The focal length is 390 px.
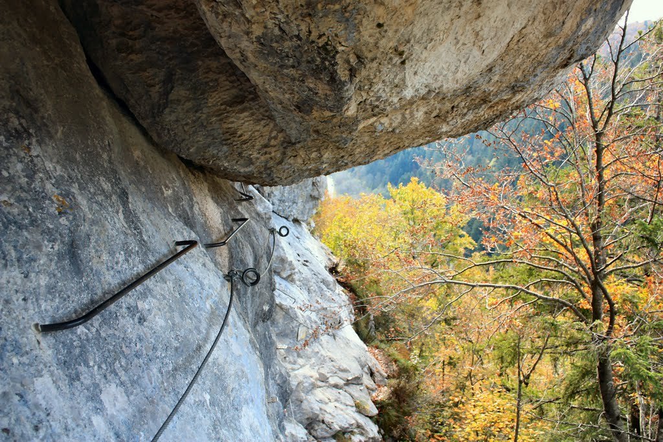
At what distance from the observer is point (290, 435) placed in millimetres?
6199

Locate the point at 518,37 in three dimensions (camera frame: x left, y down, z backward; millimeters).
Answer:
(-1195, -1171, -2484)

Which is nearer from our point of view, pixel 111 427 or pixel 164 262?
pixel 111 427

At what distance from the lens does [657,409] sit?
6188 millimetres

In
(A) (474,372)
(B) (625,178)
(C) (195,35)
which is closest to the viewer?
(C) (195,35)

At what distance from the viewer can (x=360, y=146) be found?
3512 millimetres

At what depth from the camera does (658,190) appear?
5.84 m

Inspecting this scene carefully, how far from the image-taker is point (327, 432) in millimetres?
7211

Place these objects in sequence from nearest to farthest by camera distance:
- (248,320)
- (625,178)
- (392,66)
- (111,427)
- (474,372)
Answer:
(111,427)
(392,66)
(248,320)
(625,178)
(474,372)

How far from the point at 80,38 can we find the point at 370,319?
1217 centimetres

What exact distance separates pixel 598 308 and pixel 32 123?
8.13 metres

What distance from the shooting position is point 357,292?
48.8 feet

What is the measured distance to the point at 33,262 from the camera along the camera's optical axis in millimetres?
1763

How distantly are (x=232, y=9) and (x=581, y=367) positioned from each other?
877cm

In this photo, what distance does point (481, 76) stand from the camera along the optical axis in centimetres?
267

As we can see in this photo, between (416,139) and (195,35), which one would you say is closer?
(195,35)

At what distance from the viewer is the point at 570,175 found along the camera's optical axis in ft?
33.7

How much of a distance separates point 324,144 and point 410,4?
1.74 meters

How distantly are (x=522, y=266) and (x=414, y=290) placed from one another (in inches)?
99.8

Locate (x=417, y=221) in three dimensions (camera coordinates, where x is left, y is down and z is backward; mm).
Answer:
(-4369, 49, -19688)

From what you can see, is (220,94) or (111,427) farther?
(220,94)

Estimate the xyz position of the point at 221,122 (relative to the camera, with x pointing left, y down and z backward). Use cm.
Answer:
(87, -78, -307)

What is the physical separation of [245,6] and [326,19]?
1.25 feet
